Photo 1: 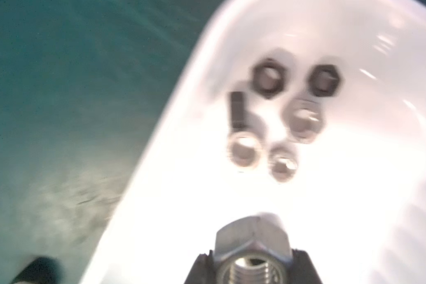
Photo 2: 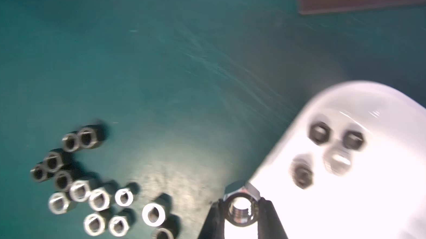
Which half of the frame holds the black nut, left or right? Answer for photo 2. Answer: Right.
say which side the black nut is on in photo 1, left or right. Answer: Right.
